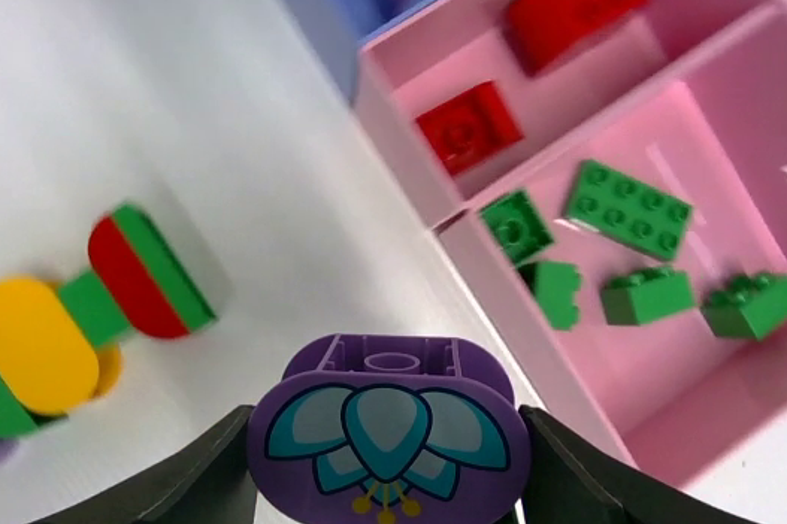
Q: What's the end-to-end length of the green brick @ x=633, y=214 in millimeters?
A: 63
Q: How far into the scene is the green brick @ x=633, y=214, counting from the camera in millimeters?
A: 300
Q: gripper aperture needed for the green brick @ x=633, y=214 in millimeters?
A: 33
